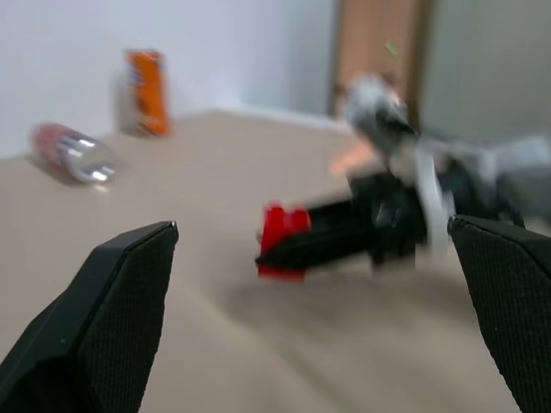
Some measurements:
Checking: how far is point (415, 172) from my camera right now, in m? Roughly 0.24 meters.
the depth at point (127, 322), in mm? Roughly 70 millimeters.
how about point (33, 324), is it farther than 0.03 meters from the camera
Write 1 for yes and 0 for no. 1
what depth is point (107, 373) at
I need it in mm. Roughly 63 millimeters.
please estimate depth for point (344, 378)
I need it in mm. Roughly 233 millimeters.
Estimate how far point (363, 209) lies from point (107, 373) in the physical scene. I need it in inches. Roughly 8 inches.
